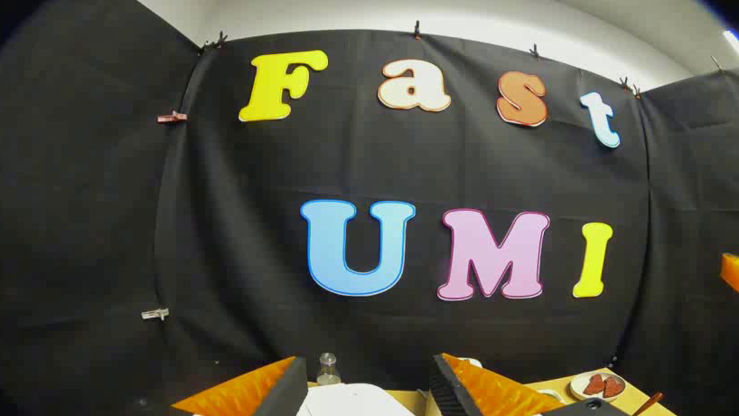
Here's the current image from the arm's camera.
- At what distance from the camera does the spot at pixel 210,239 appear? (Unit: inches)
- 32.0 in.
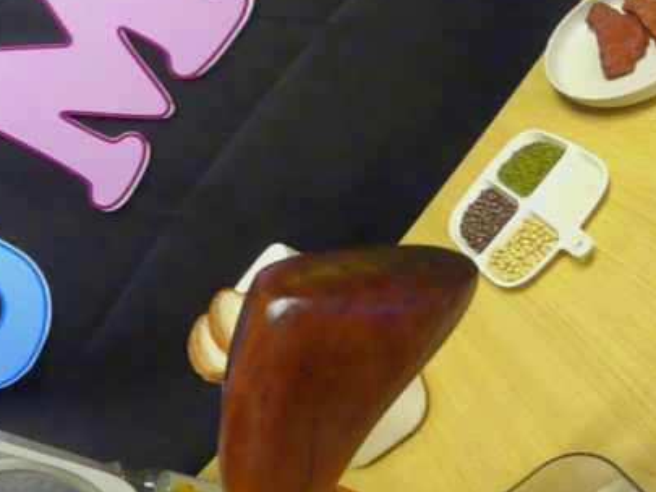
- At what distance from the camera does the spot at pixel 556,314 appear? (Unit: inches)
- 16.8 in.
